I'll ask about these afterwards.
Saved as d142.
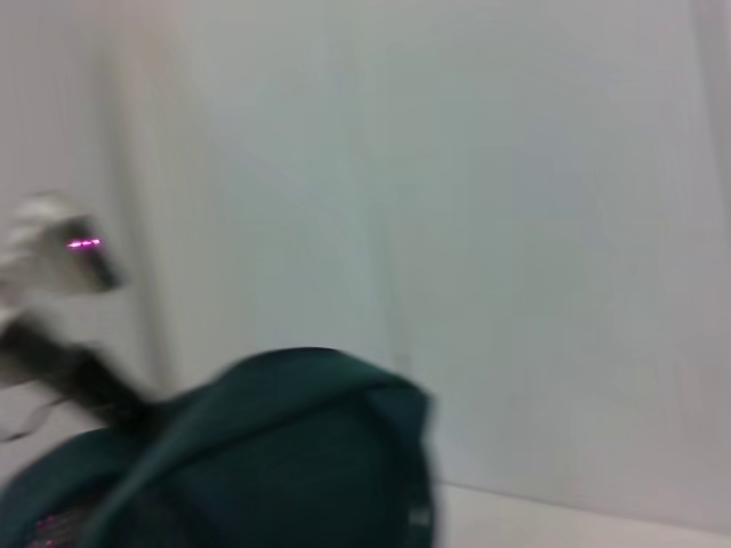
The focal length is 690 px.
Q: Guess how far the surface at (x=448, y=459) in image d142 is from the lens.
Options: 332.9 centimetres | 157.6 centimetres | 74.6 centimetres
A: 74.6 centimetres
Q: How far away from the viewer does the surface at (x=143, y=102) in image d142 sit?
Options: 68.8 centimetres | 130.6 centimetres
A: 130.6 centimetres
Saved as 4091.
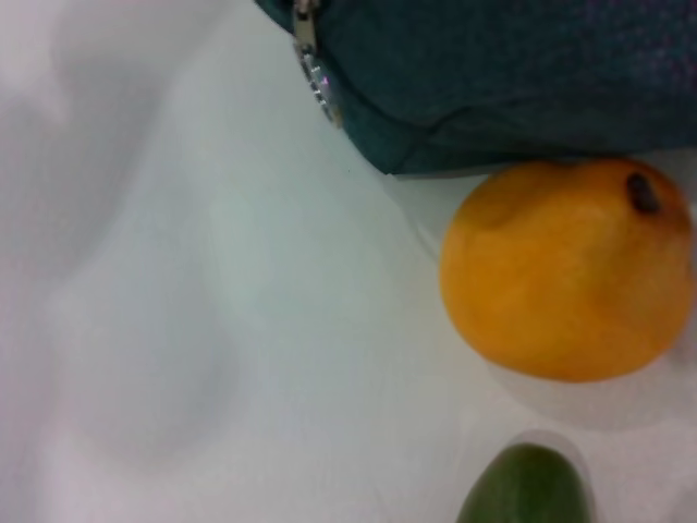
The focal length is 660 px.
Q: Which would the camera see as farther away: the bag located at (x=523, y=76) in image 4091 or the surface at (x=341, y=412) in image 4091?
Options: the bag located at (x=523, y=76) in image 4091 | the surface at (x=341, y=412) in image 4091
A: the surface at (x=341, y=412) in image 4091
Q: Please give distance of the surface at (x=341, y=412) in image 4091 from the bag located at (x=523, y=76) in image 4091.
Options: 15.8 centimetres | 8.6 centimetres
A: 15.8 centimetres
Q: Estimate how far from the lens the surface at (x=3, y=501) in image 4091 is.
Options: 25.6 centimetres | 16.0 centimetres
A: 25.6 centimetres
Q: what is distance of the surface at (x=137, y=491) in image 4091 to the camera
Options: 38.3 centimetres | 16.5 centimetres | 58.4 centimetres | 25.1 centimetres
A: 25.1 centimetres
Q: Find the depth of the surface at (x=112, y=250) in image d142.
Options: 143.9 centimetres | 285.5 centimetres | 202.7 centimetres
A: 143.9 centimetres
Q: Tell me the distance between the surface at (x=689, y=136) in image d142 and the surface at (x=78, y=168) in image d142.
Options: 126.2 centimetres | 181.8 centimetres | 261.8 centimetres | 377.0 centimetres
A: 126.2 centimetres
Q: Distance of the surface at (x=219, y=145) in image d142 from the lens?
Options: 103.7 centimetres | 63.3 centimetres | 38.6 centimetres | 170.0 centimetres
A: 103.7 centimetres
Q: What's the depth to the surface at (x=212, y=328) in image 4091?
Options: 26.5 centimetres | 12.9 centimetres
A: 26.5 centimetres
